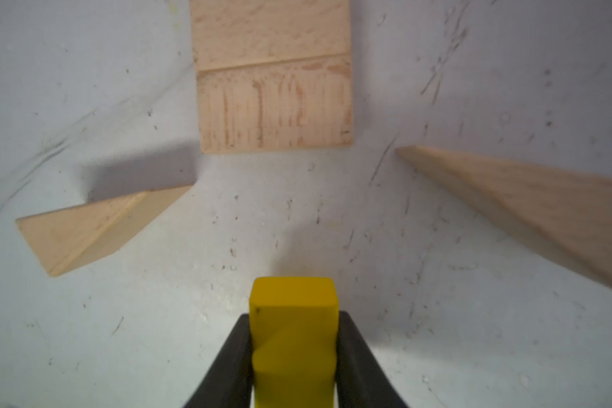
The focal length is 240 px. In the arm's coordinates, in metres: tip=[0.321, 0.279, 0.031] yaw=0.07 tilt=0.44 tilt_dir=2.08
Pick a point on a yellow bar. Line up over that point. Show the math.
Yellow bar: pixel (292, 298)
Spot straight below the gripper: (293, 327)
Error right in the picture ≈ 0.001 m
Error up in the picture ≈ 0.018 m
Picture right, in the arm's axes = (cos(yaw), sin(yaw)) = (cos(0.07), sin(0.07)) = (0.998, 0.070)
Picture up, in the arm's axes = (-sin(yaw), cos(yaw)) = (-0.070, 0.998)
Move = error right × picture right + error up × picture up = 0.001 × (0.998, 0.070) + 0.018 × (-0.070, 0.998) = (0.000, 0.018) m
New position = tip + move = (0.321, 0.279) + (0.000, 0.018) = (0.321, 0.297) m
Length of the move = √(0.000² + 0.018²) = 0.018 m
Already lined up (within 0.02 m)? 0.018 < 0.02, so yes
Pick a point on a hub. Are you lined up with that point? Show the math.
Hub: pixel (274, 69)
Spot straight below the gripper: (293, 327)
Error right in the picture ≈ -0.009 m
Error up in the picture ≈ 0.093 m
Picture right, in the arm's axes = (cos(yaw), sin(yaw)) = (cos(0.07), sin(0.07)) = (0.998, 0.070)
Picture up, in the arm's axes = (-sin(yaw), cos(yaw)) = (-0.070, 0.998)
Move = error right × picture right + error up × picture up = -0.009 × (0.998, 0.070) + 0.093 × (-0.070, 0.998) = (-0.015, 0.092) m
New position = tip + move = (0.321, 0.279) + (-0.015, 0.092) = (0.306, 0.371) m
Length of the move = √((-0.015)² + 0.092²) = 0.093 m
Lined up (within 0.02 m)? 0.093 ≥ 0.02, so no
